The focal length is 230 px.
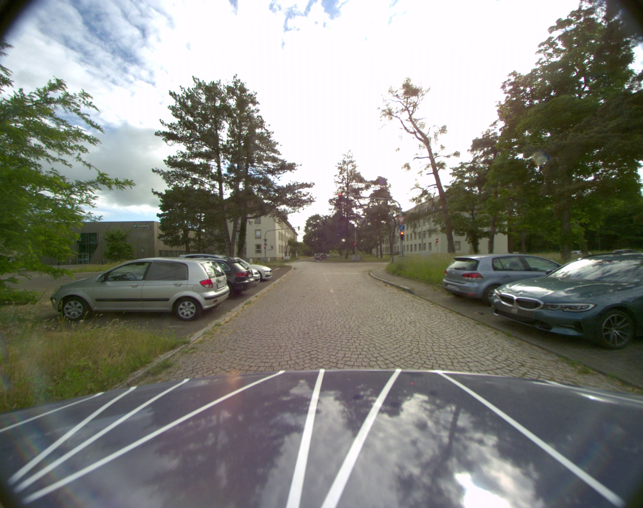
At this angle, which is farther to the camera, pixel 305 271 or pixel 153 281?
pixel 305 271

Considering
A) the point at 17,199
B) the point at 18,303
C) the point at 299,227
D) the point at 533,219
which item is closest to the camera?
the point at 17,199

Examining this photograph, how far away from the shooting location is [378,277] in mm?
14222

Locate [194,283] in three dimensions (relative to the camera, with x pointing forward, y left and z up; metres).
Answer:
(5.35, 3.04, -0.64)

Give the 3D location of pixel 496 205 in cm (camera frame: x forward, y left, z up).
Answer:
(2233, -1718, 507)

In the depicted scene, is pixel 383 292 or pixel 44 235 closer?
pixel 44 235

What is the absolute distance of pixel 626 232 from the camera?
6514 centimetres

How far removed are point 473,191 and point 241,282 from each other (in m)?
31.2

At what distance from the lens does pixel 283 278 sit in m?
16.4

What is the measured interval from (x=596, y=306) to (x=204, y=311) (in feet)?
24.3

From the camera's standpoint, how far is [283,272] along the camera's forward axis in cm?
2072

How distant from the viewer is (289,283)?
13.2 metres

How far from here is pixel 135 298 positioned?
16.8 ft

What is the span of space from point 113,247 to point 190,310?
48.6 m

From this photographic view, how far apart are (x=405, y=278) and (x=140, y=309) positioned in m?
11.6

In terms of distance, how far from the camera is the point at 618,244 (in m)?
67.4

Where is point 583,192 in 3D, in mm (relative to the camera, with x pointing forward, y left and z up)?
(7185, -8299, 2024)

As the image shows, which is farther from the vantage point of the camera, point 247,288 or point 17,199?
point 247,288

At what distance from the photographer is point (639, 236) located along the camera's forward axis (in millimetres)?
60701

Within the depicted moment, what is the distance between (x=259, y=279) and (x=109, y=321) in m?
6.42

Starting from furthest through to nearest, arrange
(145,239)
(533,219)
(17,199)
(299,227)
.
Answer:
(145,239) > (299,227) > (533,219) > (17,199)

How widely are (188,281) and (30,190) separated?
306 centimetres

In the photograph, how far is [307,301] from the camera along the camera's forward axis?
26.2 feet
